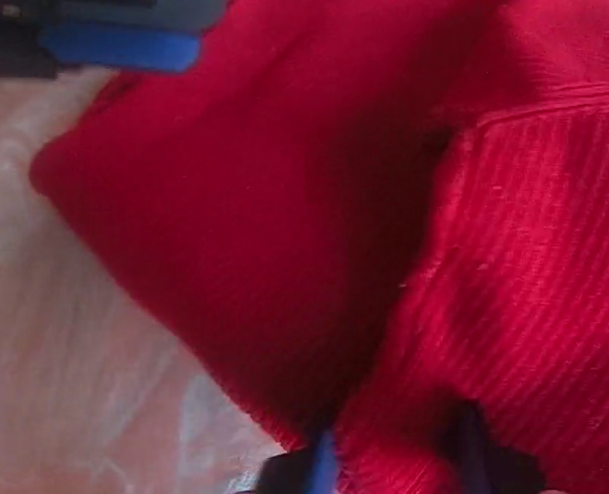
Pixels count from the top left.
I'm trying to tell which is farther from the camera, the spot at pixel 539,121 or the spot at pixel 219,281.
the spot at pixel 219,281
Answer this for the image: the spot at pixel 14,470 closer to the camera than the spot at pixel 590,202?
no
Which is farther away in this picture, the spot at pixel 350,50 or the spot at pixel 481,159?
the spot at pixel 350,50
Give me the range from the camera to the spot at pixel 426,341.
108 mm
